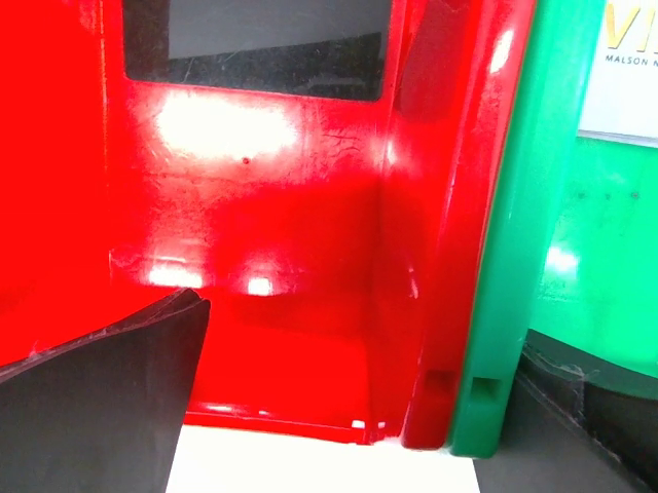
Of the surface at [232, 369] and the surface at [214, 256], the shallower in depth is the surface at [232, 369].
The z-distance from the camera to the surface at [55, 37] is 0.128m.
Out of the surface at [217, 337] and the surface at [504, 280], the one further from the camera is the surface at [217, 337].
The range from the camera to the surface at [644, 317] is 0.179m.
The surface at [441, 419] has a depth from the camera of 0.087m.
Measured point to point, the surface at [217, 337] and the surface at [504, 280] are 0.111m apart.
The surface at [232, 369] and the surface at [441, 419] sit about 0.075m from each other.
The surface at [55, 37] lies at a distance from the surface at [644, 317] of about 0.233m.
